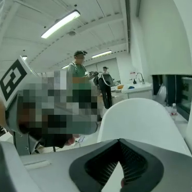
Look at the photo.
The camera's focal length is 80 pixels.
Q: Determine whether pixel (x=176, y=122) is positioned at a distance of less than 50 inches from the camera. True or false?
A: True.
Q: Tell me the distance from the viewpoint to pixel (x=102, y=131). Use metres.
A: 0.684
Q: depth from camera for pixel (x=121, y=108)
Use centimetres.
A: 99.0
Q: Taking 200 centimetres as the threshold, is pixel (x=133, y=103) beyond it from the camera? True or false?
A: False.
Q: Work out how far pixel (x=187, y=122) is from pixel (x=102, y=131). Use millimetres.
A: 959
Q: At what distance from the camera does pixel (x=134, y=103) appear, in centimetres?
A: 96.0
